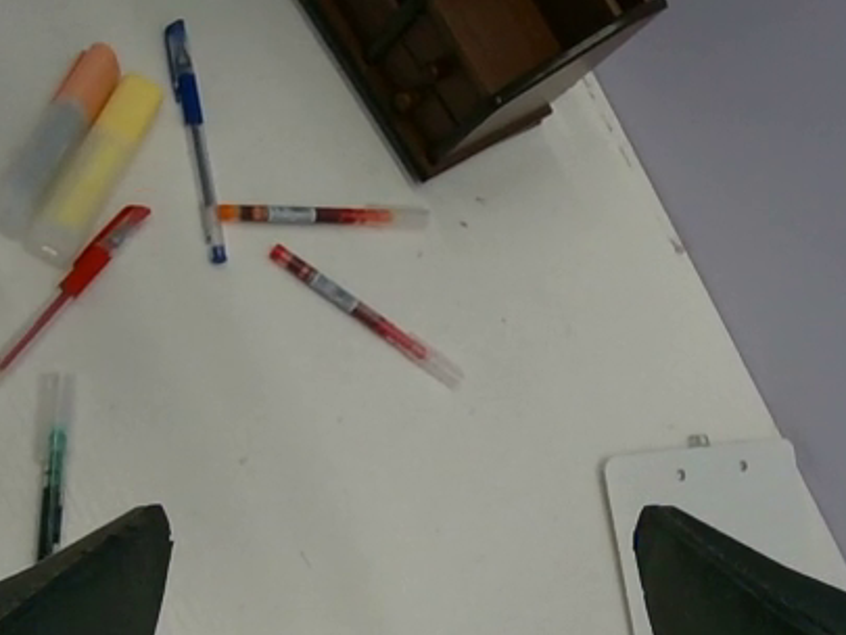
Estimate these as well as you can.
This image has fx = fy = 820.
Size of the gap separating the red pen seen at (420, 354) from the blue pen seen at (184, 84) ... 2.9 cm
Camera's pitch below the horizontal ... 52°
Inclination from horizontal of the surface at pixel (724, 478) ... 1°
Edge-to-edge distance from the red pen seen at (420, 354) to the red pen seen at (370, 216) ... 1.4 cm
